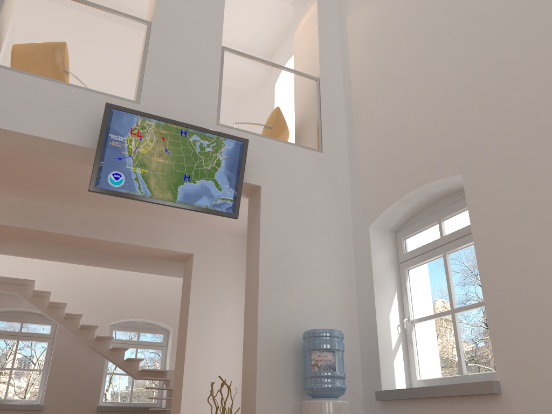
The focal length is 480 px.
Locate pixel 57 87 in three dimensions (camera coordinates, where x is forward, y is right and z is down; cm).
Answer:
(444, -203, -111)

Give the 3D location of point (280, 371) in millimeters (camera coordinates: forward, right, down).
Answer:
(4343, 37, 1496)

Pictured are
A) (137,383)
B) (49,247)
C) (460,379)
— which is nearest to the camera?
(460,379)

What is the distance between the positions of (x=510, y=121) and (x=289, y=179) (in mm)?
2299

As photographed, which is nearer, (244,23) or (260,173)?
(260,173)

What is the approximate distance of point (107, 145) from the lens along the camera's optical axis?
425 cm

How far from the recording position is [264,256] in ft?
15.5

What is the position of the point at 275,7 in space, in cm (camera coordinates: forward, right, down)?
(790, 0, -330)

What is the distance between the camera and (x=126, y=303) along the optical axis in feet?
33.4

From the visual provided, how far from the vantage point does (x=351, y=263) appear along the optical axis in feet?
16.9

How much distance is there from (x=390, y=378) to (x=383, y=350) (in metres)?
0.26

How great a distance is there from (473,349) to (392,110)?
332 cm

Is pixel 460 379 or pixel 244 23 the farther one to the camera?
pixel 244 23

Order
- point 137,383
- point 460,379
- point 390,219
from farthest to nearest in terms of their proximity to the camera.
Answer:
point 137,383, point 390,219, point 460,379

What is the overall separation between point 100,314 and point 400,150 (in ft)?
24.9

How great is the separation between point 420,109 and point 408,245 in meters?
1.47

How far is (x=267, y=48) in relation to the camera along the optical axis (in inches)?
345

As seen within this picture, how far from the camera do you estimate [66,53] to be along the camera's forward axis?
463 cm

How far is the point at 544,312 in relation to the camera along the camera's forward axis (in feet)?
10.1

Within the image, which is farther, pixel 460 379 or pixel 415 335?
pixel 415 335

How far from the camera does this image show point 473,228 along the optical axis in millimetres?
3751

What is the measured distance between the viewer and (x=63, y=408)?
898 cm

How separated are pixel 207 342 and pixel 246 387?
7.70ft
